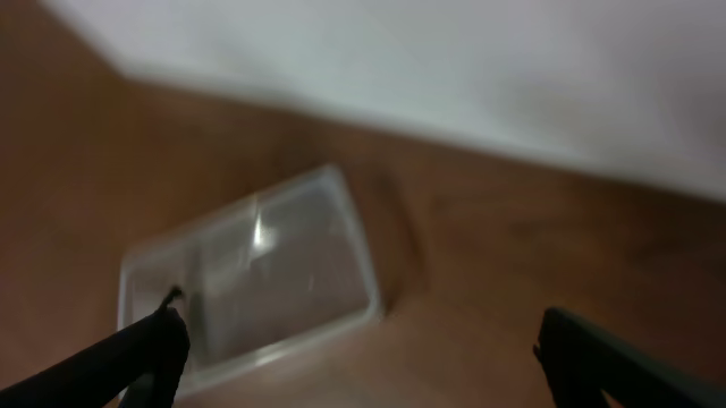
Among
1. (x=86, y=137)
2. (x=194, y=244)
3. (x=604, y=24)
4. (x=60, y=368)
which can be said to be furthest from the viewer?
(x=86, y=137)

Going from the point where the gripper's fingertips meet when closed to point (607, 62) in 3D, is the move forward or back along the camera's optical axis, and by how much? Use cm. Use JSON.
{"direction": "forward", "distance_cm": 22.2}

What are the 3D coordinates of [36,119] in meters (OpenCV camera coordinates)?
(-0.668, -0.172, 0.754)

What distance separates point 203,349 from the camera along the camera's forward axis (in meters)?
0.50

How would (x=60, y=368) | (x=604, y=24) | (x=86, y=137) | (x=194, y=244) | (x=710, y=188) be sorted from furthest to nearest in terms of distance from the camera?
(x=86, y=137) > (x=194, y=244) > (x=710, y=188) > (x=604, y=24) > (x=60, y=368)

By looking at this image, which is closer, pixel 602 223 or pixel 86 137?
pixel 602 223

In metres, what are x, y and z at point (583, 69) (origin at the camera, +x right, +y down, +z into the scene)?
(0.206, -0.122, 0.335)

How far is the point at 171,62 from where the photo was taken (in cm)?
73.1

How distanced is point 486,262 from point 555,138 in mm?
172

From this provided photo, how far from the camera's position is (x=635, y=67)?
1.018 feet

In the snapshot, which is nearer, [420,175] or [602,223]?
[602,223]

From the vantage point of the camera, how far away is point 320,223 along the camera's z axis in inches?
20.91

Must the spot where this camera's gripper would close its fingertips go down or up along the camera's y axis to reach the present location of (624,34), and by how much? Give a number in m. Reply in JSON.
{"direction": "up", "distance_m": 0.168}

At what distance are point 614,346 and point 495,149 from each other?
0.47 metres

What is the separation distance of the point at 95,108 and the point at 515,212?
0.87 meters

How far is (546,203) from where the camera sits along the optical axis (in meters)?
0.46

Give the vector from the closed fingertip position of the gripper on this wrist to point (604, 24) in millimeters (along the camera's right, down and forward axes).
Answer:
(193, -176, 193)

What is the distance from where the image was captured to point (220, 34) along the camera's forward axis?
556 mm

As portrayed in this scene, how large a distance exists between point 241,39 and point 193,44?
13.9 centimetres

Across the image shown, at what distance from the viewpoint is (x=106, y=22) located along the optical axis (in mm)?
700

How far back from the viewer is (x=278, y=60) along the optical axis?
550 millimetres

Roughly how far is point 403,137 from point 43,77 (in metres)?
0.75

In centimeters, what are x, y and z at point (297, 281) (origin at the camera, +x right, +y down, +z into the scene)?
(-8.5, 10.9, 50.6)

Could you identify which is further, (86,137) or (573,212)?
(86,137)

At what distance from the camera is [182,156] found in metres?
0.66

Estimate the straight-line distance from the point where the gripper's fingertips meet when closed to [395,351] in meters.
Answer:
0.37

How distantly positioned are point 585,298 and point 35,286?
848 millimetres
